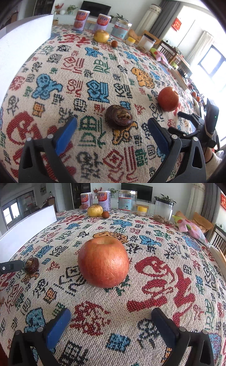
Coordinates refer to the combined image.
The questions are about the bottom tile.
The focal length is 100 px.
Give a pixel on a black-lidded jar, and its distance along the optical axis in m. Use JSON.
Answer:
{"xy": [163, 210], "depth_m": 0.307}

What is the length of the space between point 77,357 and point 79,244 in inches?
8.33

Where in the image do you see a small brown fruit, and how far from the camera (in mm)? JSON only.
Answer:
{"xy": [105, 214], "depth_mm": 313}

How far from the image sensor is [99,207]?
1.054 ft

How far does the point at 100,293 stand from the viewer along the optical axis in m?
0.124

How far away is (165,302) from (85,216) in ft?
1.489

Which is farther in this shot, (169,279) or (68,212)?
(68,212)

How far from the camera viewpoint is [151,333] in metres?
0.090

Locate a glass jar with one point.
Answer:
(127, 201)

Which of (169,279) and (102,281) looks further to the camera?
(169,279)

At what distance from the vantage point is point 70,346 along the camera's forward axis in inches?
3.05

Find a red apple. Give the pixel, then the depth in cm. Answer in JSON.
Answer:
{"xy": [103, 263], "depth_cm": 9.5}

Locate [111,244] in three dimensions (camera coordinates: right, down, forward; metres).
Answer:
(-0.001, -0.035, 0.105)

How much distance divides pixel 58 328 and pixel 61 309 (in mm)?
43

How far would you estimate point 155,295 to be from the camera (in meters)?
0.123

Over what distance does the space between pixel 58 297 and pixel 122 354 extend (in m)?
0.112

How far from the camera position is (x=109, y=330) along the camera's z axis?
0.303ft

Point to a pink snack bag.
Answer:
(189,229)

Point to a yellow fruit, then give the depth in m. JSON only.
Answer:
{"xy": [94, 210], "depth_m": 0.318}

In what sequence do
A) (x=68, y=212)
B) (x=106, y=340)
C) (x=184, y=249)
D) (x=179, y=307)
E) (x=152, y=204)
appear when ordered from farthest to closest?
(x=152, y=204) > (x=68, y=212) > (x=184, y=249) > (x=179, y=307) > (x=106, y=340)

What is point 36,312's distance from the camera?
9.9cm

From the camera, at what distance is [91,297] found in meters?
0.120

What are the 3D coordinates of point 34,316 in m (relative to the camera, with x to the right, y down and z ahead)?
(-0.114, 0.059, 0.094)
